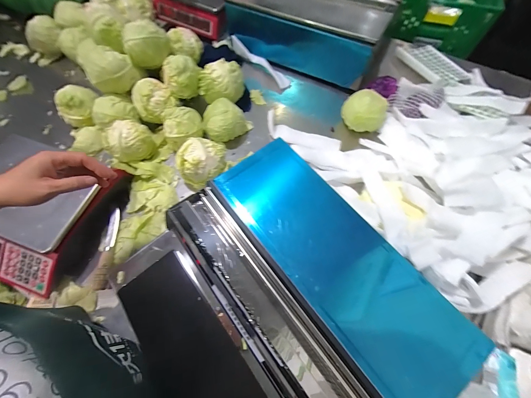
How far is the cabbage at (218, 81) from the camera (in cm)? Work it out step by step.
Edge pixels: (198, 81), (244, 81)
Real span ≈ 13.2 cm
Apparent span = 244 − 198 = 46 px
Focal length ≈ 240 px
Depth = focal length × real span / apparent span = 240 × 13.2 / 46 = 68.9 cm
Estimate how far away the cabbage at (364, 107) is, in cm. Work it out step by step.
Edge pixels: (340, 110), (387, 110)
Real span ≈ 13.4 cm
Apparent span = 387 − 340 = 47 px
Depth = focal length × real span / apparent span = 240 × 13.4 / 47 = 68.4 cm
